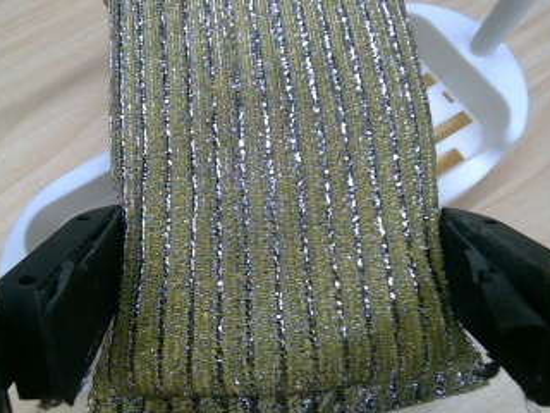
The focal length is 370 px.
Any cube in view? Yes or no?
no
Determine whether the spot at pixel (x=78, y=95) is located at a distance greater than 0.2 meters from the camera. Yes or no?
no
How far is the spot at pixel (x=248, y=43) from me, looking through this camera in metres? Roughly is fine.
0.09
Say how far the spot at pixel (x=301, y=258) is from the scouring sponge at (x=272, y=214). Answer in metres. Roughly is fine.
0.01
